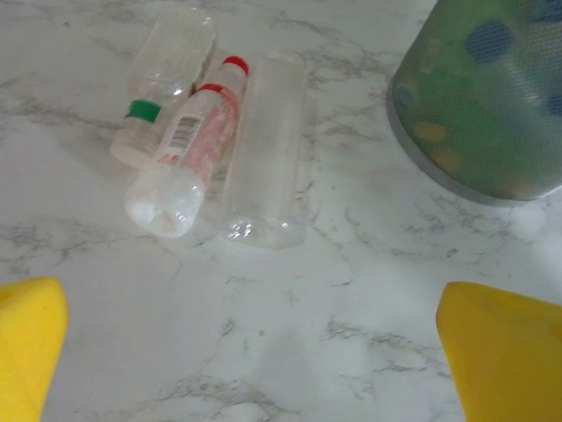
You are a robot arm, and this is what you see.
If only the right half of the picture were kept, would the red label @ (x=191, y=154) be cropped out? yes
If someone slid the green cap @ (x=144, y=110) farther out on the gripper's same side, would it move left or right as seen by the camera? left
